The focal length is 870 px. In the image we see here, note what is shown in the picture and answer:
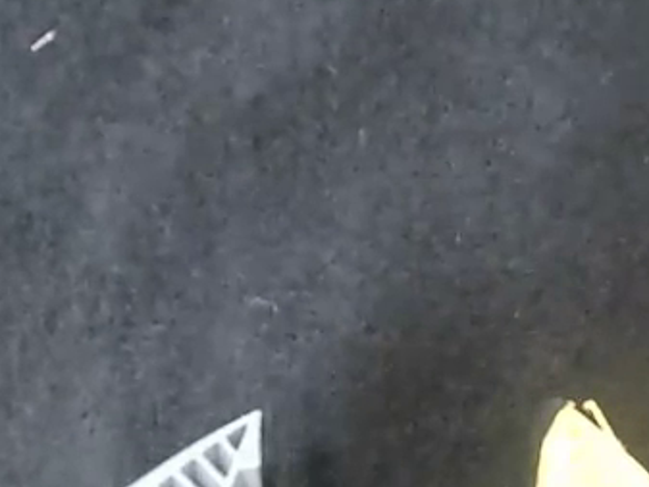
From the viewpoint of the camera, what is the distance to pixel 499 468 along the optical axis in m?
0.13

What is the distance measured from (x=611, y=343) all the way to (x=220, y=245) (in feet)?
0.20

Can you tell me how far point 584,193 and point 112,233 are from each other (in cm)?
7.1

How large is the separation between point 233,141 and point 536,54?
0.05 metres

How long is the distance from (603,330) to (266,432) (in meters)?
0.05

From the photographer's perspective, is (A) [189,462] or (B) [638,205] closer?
(A) [189,462]

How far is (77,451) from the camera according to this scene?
131mm

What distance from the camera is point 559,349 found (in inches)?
5.19

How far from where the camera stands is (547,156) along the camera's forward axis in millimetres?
133

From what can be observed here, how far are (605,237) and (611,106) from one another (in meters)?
0.02

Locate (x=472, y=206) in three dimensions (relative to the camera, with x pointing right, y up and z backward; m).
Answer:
(0.022, 0.005, -0.133)

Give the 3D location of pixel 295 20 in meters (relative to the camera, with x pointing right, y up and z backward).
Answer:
(-0.004, 0.033, -0.133)

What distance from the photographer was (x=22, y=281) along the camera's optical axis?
0.13m

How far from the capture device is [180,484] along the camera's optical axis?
10.8 cm

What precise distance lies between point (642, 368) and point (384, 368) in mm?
39

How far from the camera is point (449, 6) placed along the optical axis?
13.3cm

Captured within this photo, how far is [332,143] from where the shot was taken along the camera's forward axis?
5.23 inches

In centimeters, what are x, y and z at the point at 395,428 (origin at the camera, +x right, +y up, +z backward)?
(1.1, -2.8, -13.1)

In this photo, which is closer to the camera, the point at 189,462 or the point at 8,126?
the point at 189,462

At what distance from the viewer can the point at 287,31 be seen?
13.3 cm
